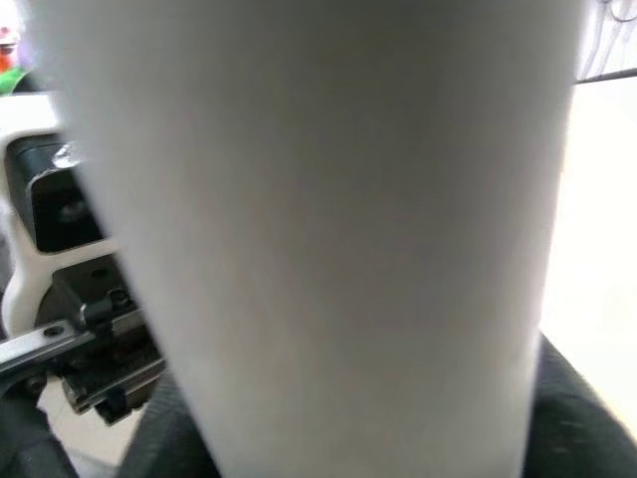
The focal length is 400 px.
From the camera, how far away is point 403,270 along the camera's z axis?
1.88 inches

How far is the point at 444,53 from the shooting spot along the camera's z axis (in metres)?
0.040

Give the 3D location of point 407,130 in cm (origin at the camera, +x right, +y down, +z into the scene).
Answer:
(0.9, -1.1, 4.3)

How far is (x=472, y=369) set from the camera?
0.182 feet

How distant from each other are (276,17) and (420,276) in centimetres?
3.2

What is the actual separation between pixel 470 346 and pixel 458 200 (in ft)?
0.068

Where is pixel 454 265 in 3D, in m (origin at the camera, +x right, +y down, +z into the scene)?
(0.016, 0.004, 0.048)

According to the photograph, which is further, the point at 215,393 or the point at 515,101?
the point at 215,393

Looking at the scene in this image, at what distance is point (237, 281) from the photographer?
0.053 m

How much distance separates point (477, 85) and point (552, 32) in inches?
0.39

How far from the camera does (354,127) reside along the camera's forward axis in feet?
0.141

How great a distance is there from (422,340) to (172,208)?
3.6 centimetres

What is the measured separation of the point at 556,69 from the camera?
0.044m

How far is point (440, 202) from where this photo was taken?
0.149 ft

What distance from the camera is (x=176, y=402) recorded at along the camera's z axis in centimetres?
6.0

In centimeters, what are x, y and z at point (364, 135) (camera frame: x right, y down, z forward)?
(0.5, -1.1, 4.3)

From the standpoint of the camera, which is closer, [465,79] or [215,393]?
[465,79]

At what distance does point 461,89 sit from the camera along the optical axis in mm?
42
